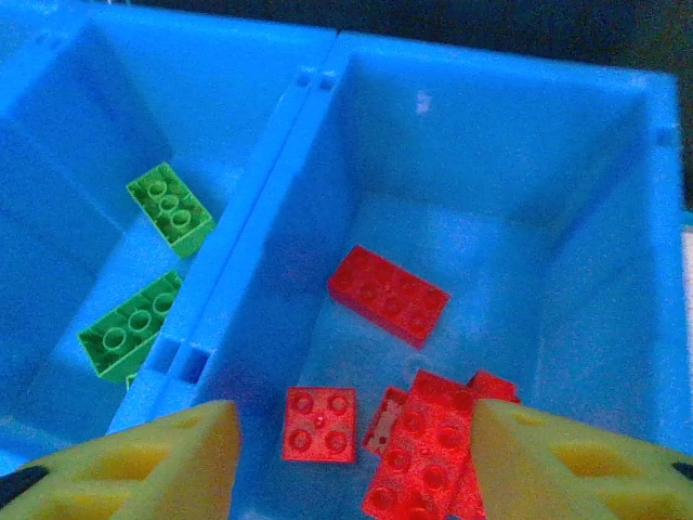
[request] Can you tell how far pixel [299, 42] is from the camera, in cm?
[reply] 21.1
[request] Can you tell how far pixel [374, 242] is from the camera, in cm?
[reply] 27.6
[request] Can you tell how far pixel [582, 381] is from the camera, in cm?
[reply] 18.0
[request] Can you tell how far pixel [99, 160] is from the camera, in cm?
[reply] 25.9
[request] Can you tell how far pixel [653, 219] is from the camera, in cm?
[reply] 15.5
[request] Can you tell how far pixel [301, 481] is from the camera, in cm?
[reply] 21.4
